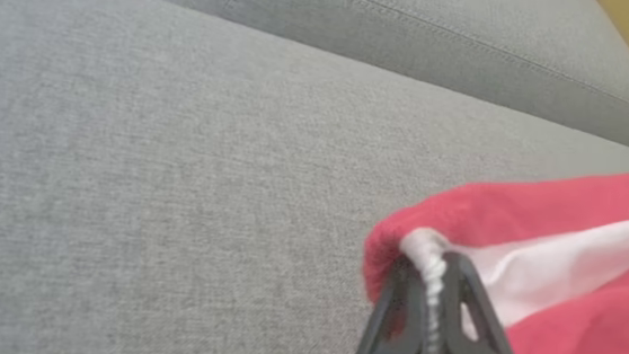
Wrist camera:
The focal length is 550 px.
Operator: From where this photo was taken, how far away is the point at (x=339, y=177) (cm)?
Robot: 22.8 cm
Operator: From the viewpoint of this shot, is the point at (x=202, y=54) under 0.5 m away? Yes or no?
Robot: yes
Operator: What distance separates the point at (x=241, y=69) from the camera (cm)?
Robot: 26.6 cm
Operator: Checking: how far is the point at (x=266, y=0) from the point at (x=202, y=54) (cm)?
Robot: 22.7 cm
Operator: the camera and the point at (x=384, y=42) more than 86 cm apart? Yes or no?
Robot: no
